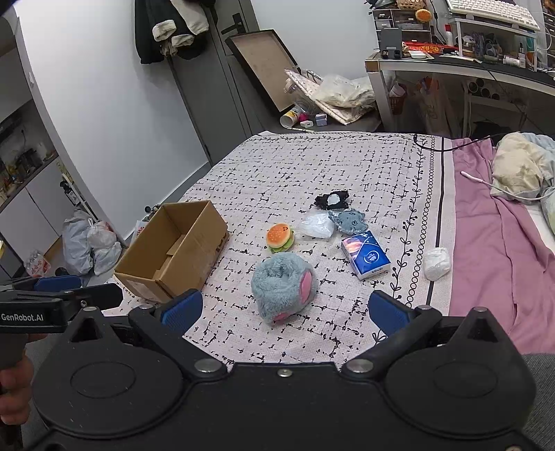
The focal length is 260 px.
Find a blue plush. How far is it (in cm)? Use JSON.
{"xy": [283, 289], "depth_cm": 32.8}
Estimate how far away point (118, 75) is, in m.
1.13
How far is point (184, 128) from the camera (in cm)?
168.2
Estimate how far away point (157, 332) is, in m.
0.07
